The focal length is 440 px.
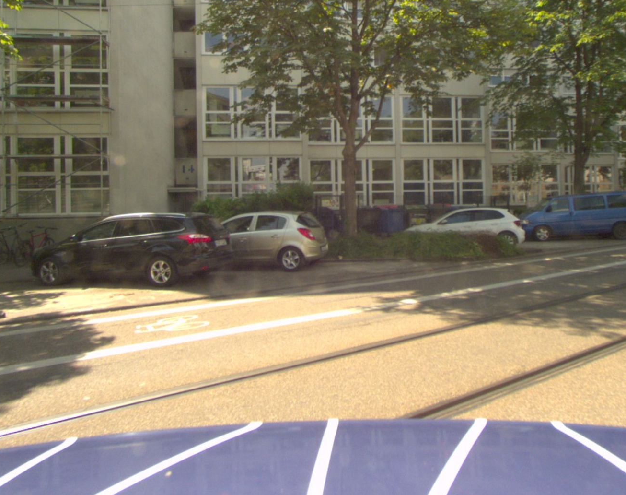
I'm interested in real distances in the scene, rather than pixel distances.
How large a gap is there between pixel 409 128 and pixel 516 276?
21434 millimetres

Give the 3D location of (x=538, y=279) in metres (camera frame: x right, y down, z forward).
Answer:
(4.86, 0.68, 9.28)

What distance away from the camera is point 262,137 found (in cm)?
2311

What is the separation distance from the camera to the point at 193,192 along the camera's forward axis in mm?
22317

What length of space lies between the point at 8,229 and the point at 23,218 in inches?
51.4

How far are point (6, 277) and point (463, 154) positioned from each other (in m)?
22.4

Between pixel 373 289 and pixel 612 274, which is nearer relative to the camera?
pixel 373 289

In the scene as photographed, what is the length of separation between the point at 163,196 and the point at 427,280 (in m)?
15.5

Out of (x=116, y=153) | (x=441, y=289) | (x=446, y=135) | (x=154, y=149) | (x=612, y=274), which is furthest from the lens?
(x=446, y=135)

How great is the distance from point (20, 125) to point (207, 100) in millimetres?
10174

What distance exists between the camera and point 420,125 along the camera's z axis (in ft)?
96.0

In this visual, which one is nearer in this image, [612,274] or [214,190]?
[612,274]

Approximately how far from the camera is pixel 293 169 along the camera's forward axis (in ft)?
93.1

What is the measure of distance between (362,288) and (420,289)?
116 centimetres

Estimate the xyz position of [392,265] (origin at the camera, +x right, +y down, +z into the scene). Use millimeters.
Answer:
(2172, 446, 11779)

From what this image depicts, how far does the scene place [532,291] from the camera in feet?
26.5

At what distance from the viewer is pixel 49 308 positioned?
317 inches

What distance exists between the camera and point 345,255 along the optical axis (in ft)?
40.6

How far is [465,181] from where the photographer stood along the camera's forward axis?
83.4 ft

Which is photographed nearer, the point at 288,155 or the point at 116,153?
the point at 116,153

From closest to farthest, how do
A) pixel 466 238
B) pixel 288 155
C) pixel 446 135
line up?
1. pixel 466 238
2. pixel 288 155
3. pixel 446 135

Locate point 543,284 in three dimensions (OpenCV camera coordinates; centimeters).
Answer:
(473, 74, 880)

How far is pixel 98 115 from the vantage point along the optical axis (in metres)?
15.5
